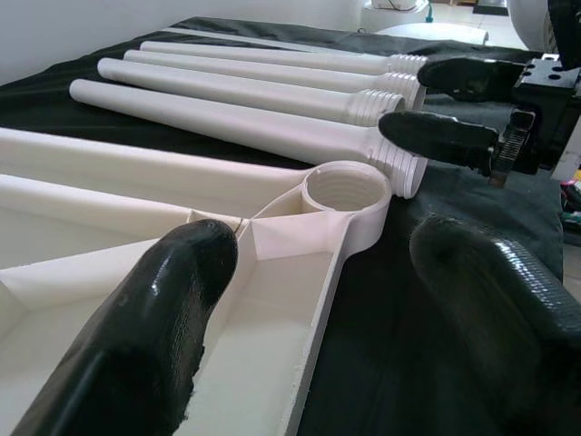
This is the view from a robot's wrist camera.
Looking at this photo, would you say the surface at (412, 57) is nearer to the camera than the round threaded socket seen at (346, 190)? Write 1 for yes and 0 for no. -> 0
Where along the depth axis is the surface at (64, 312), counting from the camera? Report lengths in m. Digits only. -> 0.195
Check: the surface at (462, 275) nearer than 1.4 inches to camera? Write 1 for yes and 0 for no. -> 0
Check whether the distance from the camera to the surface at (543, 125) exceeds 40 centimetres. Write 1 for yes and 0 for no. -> 0
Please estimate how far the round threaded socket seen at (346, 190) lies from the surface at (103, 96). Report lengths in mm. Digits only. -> 298
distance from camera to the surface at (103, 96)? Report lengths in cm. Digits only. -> 39.3
